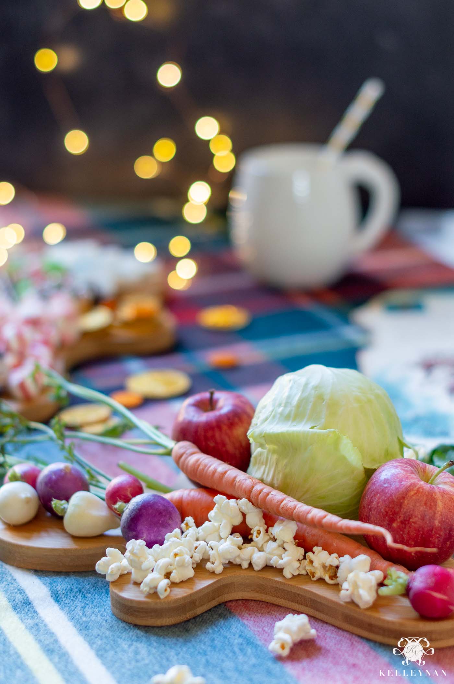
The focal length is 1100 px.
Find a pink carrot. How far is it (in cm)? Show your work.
Location: (268, 495)
Edges: (172, 456), (434, 551)
Span in pixels = sqrt((434 - 172)^2 + (551 - 456)^2) = 279 px
True span ≈ 22.0 cm
Distance from the camera = focal length * true span / span in pixels = 1100 * 22.0 / 279 = 86.7 cm
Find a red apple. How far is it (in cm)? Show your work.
Location: (217, 425)
Edges: (182, 403), (250, 447)
Span in pixels = sqrt((250 - 182)^2 + (447 - 403)^2) = 81 px
True span ≈ 6.8 cm
Distance from the camera = focal length * true span / span in pixels = 1100 * 6.8 / 81 = 92.3 cm
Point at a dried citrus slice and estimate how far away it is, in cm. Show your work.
Location: (159, 384)
Edges: (126, 384), (191, 382)
Span in pixels = sqrt((191 - 126)^2 + (384 - 382)^2) = 65 px
True span ≈ 7.1 cm
Distance from the camera = focal length * true span / span in pixels = 1100 * 7.1 / 65 = 120.2 cm
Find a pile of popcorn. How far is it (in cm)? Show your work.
Location: (237, 553)
Edges: (108, 549), (382, 574)
Span in pixels = sqrt((382 - 108)^2 + (574 - 549)^2) = 275 px
True span ≈ 21.3 cm
Distance from the camera = focal length * true span / span in pixels = 1100 * 21.3 / 275 = 85.2 cm
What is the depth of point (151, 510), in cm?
86.1
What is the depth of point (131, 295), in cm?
140.7
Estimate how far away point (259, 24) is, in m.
1.79
